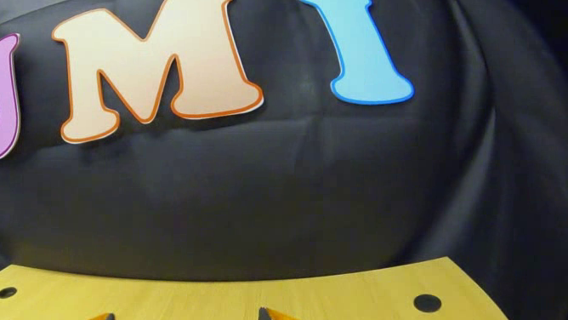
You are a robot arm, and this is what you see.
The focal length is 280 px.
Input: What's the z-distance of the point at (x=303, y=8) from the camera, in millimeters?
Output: About 453 millimeters.
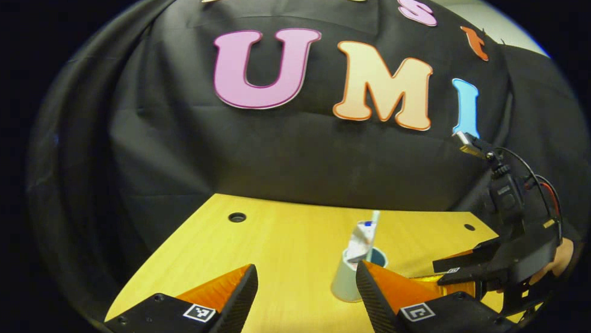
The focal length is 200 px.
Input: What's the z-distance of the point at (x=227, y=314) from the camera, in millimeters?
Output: About 64 millimeters.
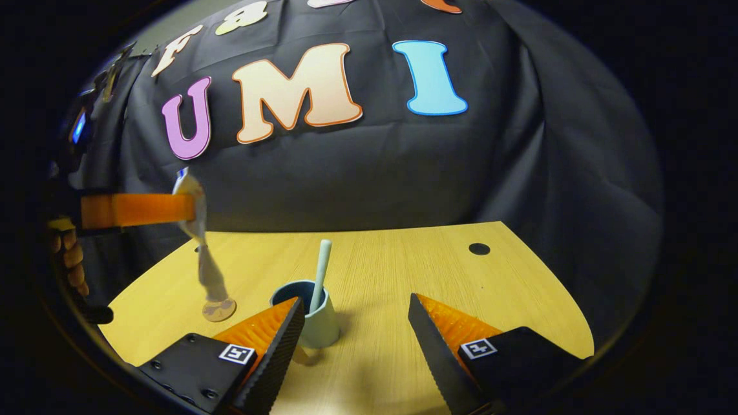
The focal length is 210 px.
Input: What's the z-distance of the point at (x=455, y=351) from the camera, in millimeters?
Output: About 68 millimeters.
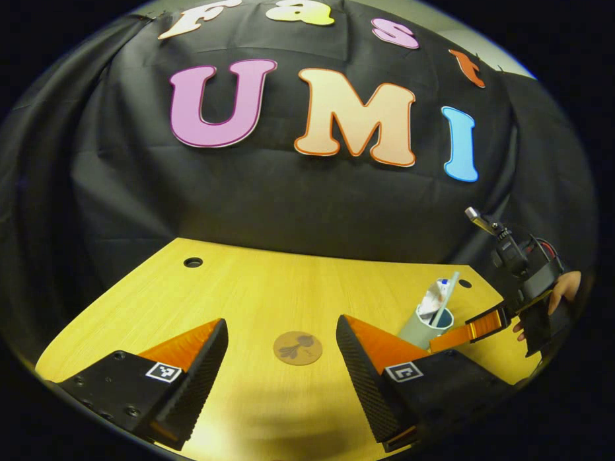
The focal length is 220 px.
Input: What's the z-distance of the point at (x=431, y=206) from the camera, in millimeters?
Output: About 585 millimeters.
